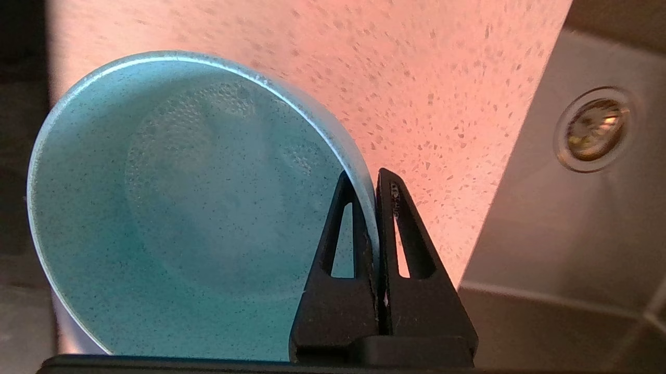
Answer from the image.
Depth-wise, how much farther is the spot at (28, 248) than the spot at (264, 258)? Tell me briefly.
Roughly 3.6 cm.
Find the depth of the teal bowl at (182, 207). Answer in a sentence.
That's 17.4 cm.
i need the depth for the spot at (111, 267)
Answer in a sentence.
I'd say 15.8 cm.
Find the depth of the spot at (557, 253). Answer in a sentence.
It's roughly 51.0 cm from the lens.
